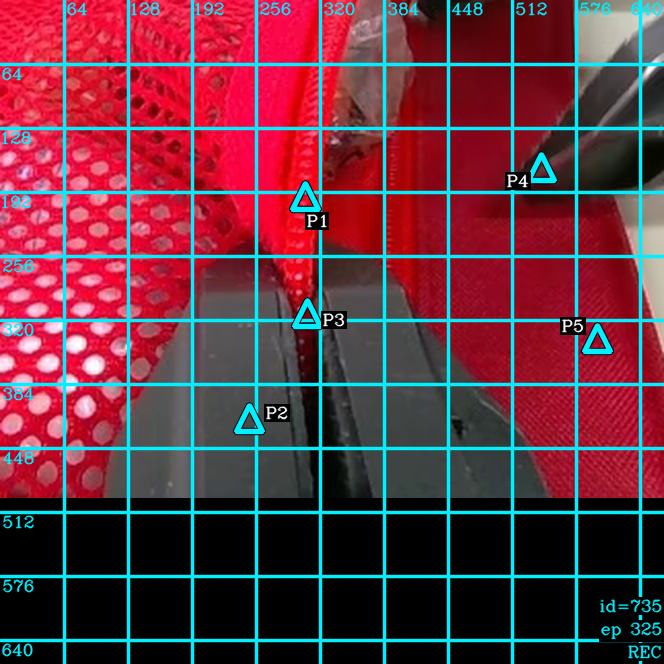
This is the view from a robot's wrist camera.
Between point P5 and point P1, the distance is 5.8 cm.
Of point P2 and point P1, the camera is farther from point P1.
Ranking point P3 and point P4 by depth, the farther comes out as point P4.
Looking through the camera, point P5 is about 12.4 cm away.
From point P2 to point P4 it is 7.9 cm.
